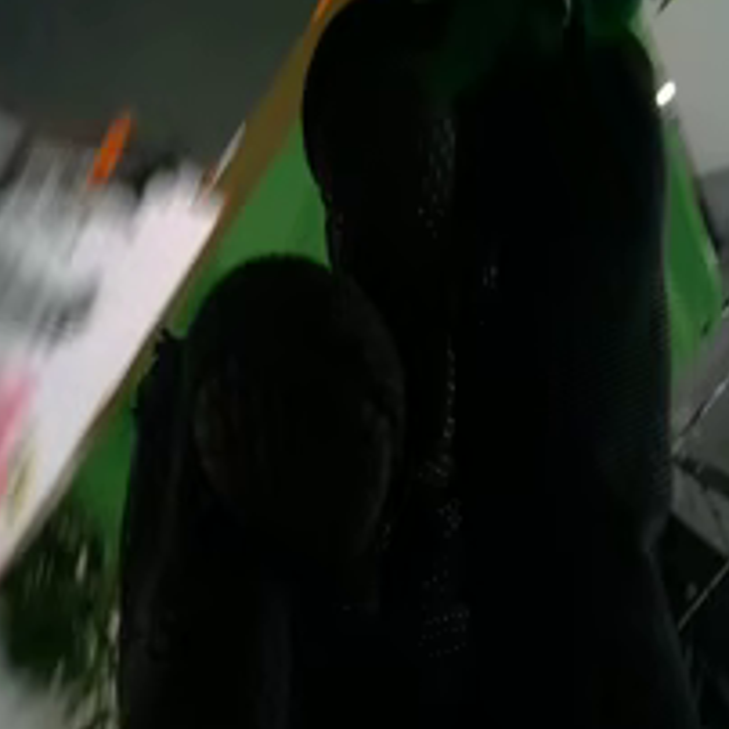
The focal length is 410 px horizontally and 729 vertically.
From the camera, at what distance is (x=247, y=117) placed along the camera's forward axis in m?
0.291

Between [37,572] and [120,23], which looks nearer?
[120,23]

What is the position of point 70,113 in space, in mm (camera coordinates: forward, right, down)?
(148, -107, -51)

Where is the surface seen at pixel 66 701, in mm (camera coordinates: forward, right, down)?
(2499, -1856, 1184)

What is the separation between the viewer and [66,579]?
2.481m

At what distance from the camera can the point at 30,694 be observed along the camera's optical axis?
2469 mm

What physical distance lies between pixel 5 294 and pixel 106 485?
130.9cm

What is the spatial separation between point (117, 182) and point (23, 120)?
0.066 metres

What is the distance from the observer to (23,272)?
174mm

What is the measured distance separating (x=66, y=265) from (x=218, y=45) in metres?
0.097

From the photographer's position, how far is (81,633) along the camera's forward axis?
8.203 feet

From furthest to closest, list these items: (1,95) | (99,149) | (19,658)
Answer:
(19,658) → (99,149) → (1,95)

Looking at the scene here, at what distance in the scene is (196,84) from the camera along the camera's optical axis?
0.212 metres

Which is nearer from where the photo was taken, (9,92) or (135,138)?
(9,92)

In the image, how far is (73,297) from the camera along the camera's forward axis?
224mm

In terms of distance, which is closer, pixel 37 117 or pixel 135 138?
pixel 37 117

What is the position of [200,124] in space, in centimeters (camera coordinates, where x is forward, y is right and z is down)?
(23.7, -9.5, -7.8)

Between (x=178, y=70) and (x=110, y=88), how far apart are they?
1.50 inches

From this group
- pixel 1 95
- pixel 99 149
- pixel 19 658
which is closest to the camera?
pixel 1 95

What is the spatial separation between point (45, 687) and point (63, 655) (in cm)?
15.2

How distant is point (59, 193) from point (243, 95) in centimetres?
12.5

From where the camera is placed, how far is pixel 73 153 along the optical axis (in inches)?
6.34

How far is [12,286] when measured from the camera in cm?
17.4
